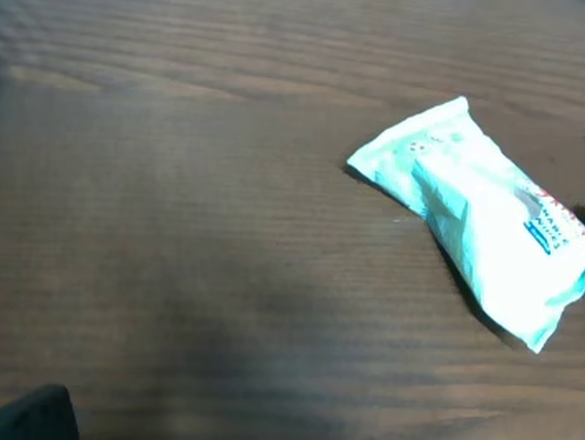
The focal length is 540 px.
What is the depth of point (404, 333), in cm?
23.0
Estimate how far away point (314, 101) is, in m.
0.304
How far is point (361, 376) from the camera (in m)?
0.216
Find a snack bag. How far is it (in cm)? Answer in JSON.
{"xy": [524, 252], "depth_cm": 22.9}
